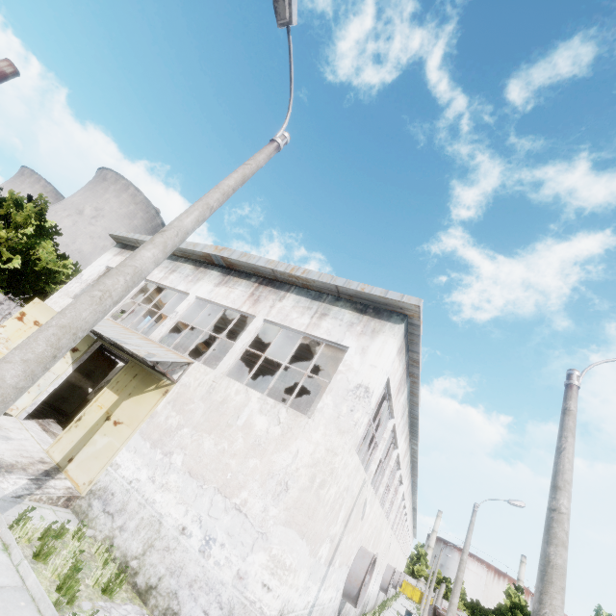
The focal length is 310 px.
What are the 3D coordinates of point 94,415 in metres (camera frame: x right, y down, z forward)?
(-7.62, 3.84, 11.02)

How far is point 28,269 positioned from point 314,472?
24252 millimetres

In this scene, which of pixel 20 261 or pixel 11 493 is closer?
pixel 11 493

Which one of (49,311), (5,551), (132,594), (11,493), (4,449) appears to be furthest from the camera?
(49,311)

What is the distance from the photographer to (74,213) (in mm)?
76750

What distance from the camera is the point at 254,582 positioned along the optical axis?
22.4 feet

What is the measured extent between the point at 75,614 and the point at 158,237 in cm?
625

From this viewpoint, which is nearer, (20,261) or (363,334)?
(363,334)

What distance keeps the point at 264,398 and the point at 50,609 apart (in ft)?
19.2

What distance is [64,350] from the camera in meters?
3.90

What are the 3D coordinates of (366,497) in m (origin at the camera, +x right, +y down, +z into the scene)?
(2.26, 7.34, 11.96)

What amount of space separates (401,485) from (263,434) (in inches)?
691

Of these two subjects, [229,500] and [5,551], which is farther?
[229,500]

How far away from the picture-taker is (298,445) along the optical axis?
8.52 m

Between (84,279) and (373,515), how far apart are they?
783 inches

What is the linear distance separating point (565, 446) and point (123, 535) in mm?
10818

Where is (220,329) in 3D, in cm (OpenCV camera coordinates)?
(-640, 159, 2262)

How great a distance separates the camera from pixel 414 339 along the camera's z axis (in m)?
11.3

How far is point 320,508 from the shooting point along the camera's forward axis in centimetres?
755

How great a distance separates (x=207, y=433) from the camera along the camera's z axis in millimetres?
9445

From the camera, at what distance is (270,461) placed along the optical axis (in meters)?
8.41

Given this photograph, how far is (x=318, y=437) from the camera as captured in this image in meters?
8.52

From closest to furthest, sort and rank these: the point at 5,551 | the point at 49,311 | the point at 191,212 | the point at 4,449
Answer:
the point at 191,212, the point at 5,551, the point at 4,449, the point at 49,311
